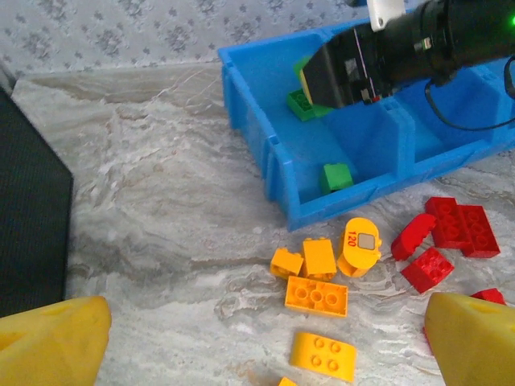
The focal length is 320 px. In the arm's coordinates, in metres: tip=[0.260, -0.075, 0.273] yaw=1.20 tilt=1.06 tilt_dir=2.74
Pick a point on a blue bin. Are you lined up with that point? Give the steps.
Blue bin: at (394, 144)
Going straight down, the gripper lands at: (252, 382)
Offset right in the picture: about 0.156 m
Offset up in the picture: about 0.228 m
Picture right, in the arm's axes = (cos(yaw), sin(yaw)) = (cos(1.20), sin(1.20)) = (0.362, 0.932)
Picture up, in the arm's axes = (-sin(yaw), cos(yaw)) = (-0.932, 0.362)
Move = offset right * picture right + offset up * picture up = 0.156 * (0.362, 0.932) + 0.228 * (-0.932, 0.362) = (-0.156, 0.228) m
Target = tip + move = (0.260, -0.075) + (-0.156, 0.228) = (0.104, 0.153) m
Length of the move = sqrt((-0.156)^2 + 0.228^2) = 0.276 m
Lined up (within 0.02 m)? 0.276 >= 0.02, so no
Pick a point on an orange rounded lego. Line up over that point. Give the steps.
Orange rounded lego: at (360, 243)
Going straight down, the gripper lands at: (252, 382)
Offset right in the picture: about 0.118 m
Offset up in the picture: about 0.134 m
Picture right, in the arm's axes = (cos(yaw), sin(yaw)) = (cos(1.20), sin(1.20)) = (0.362, 0.932)
Picture up, in the arm's axes = (-sin(yaw), cos(yaw)) = (-0.932, 0.362)
Move = offset right * picture right + offset up * picture up = 0.118 * (0.362, 0.932) + 0.134 * (-0.932, 0.362) = (-0.082, 0.158) m
Target = tip + move = (0.260, -0.075) + (-0.082, 0.158) = (0.178, 0.083) m
Length of the move = sqrt((-0.082)^2 + 0.158^2) = 0.178 m
Lined up before moving (within 0.02 m)? 0.178 >= 0.02, so no
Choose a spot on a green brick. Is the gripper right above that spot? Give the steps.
Green brick: at (335, 176)
Going straight down, the gripper lands at: (252, 382)
Offset right in the picture: about 0.099 m
Offset up in the picture: about 0.222 m
Picture right, in the arm's axes = (cos(yaw), sin(yaw)) = (cos(1.20), sin(1.20)) = (0.362, 0.932)
Picture up, in the arm's axes = (-sin(yaw), cos(yaw)) = (-0.932, 0.362)
Move = offset right * picture right + offset up * picture up = 0.099 * (0.362, 0.932) + 0.222 * (-0.932, 0.362) = (-0.171, 0.173) m
Target = tip + move = (0.260, -0.075) + (-0.171, 0.173) = (0.089, 0.098) m
Length of the move = sqrt((-0.171)^2 + 0.173^2) = 0.243 m
Lined up (within 0.02 m)? 0.243 >= 0.02, so no
